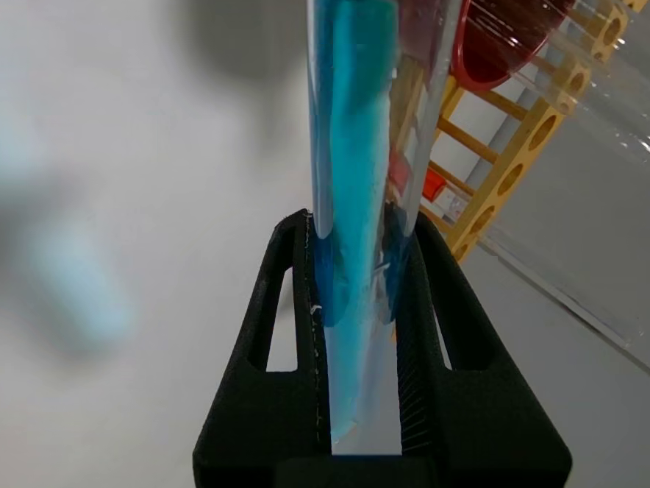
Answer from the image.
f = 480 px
Tell me if the spot at pixel [143, 468] is beyond 22 centimetres from the camera. yep
I'm wondering how far the spot at pixel [260, 430] is from the spot at pixel [515, 16]. Roughly 15.4 centimetres in a straight line.
How far is the spot at pixel [75, 463] from where the picture was taken? It's 31.2 centimetres away.
is the spot at pixel [72, 8] behind the spot at pixel [260, 430] depth-wise yep
Work out how far the spot at pixel [75, 463] is from the spot at pixel [72, 8]. Just about 28.9 centimetres.
which one closer to camera, the spot at pixel [299, 4] or the spot at pixel [515, 16]? Should be the spot at pixel [515, 16].
How far away from the viewer does the spot at pixel [589, 171] sit? Maybe 43.4 centimetres.
Estimate how far the spot at pixel [589, 171] lies from the spot at pixel [143, 468] in the physical scene. It comes to 46.7 centimetres.
